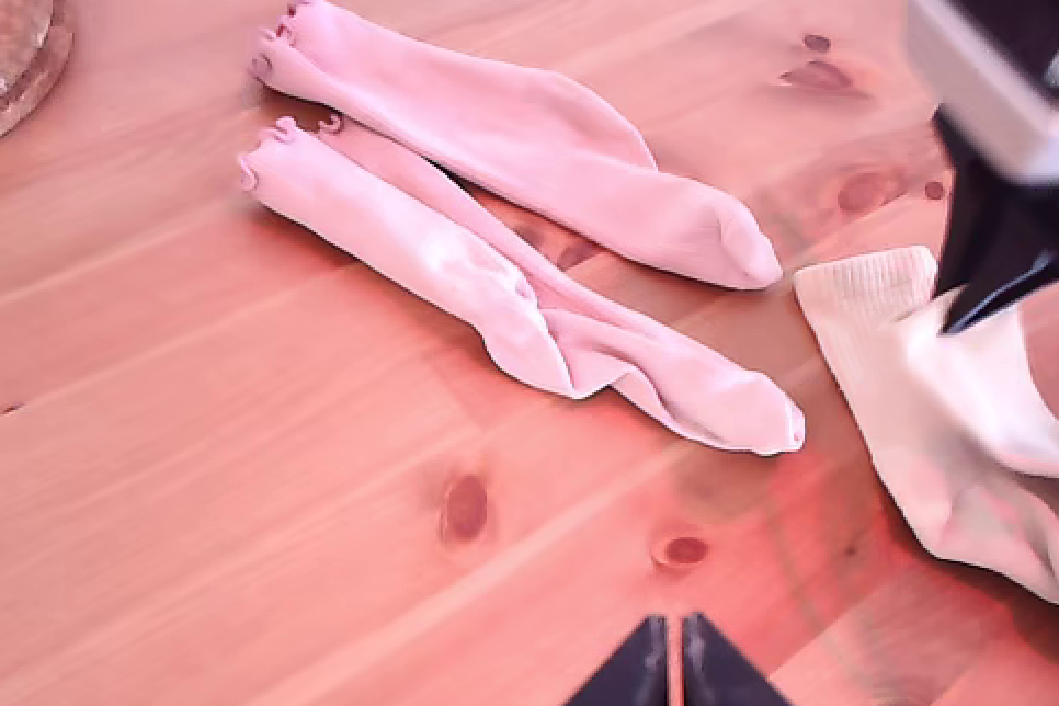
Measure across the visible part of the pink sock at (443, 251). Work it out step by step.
True size ≈ 23.4 cm
Edge pixels: (263, 137), (759, 452)
Size in pixels = √((759 - 263)² + (452 - 137)²) = 588 px
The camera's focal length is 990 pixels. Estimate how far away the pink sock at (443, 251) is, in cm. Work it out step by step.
Distance = focal length · true size / size in pixels = 990 · 23.4 / 588 = 39.4 cm
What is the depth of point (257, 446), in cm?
36.2
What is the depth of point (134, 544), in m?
0.34
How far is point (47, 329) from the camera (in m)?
0.37
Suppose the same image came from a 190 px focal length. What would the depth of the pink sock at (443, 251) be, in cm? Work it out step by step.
Distance = focal length · true size / size in pixels = 190 · 23.4 / 588 = 7.6 cm
